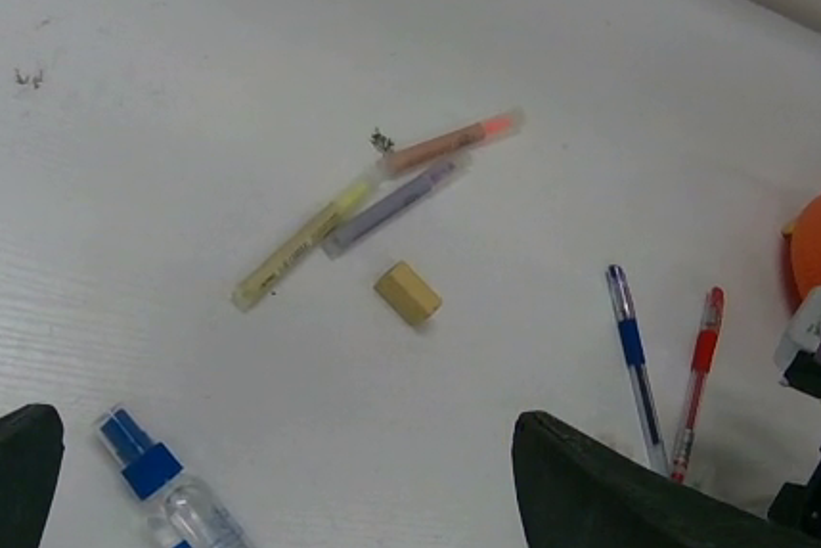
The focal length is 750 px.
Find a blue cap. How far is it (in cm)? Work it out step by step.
Location: (150, 464)
Edge pixels: (107, 415), (163, 486)
Span in the image = sqrt((163 - 107)**2 + (486 - 415)**2) = 90 px
True span ~ 3.9 cm
Depth = focal length * true span / span in the image = 750 * 3.9 / 90 = 32.5 cm
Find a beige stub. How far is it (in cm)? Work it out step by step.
Location: (400, 286)
Edge pixels: (386, 272), (429, 315)
Span in the image = sqrt((429 - 386)**2 + (315 - 272)**2) = 61 px
True span ~ 3.3 cm
Depth = focal length * true span / span in the image = 750 * 3.3 / 61 = 40.6 cm
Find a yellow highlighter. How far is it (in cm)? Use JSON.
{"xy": [353, 196], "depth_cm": 42.3}
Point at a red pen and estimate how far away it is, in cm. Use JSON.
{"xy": [714, 305], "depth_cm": 50.3}
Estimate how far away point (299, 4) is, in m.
0.450
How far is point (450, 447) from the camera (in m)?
0.401
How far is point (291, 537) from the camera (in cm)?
35.5
